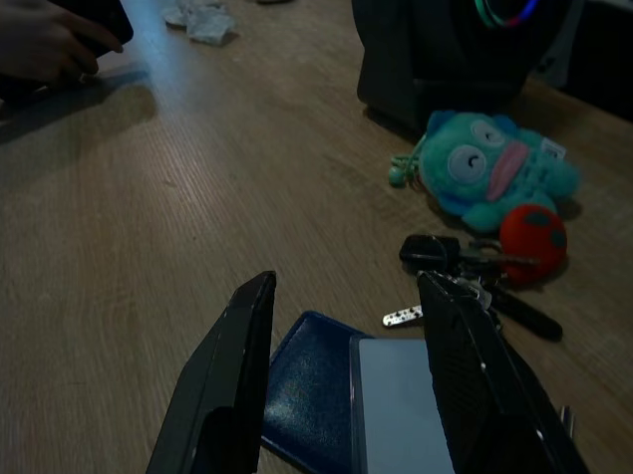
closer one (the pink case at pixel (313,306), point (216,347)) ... pink case not found
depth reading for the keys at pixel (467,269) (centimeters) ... 22.9
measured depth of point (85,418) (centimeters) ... 19.5
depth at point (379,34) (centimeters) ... 30.3
